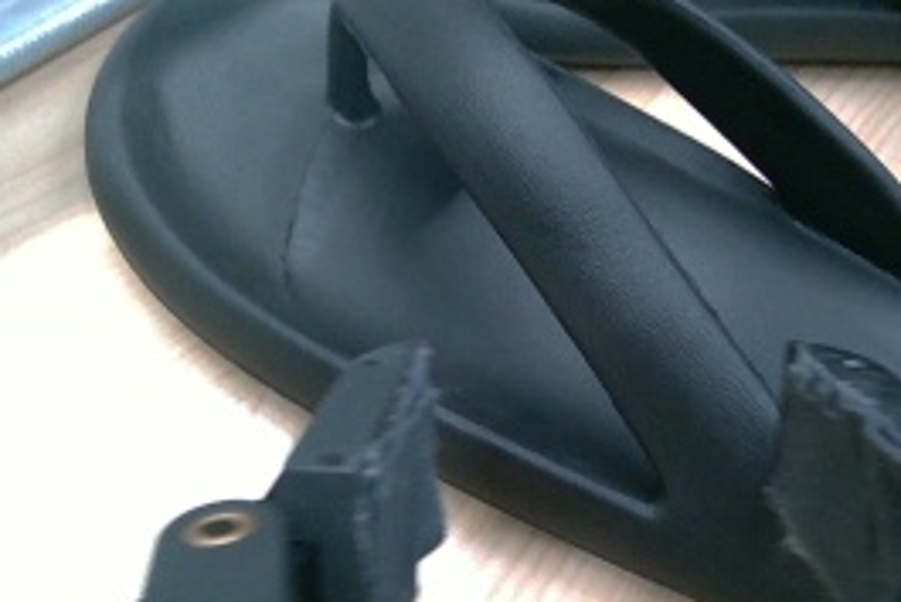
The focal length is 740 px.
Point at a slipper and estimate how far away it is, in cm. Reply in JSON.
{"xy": [746, 403], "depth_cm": 13.2}
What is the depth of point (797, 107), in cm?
16.3
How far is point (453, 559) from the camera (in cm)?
15.7
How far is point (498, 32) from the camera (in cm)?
14.0
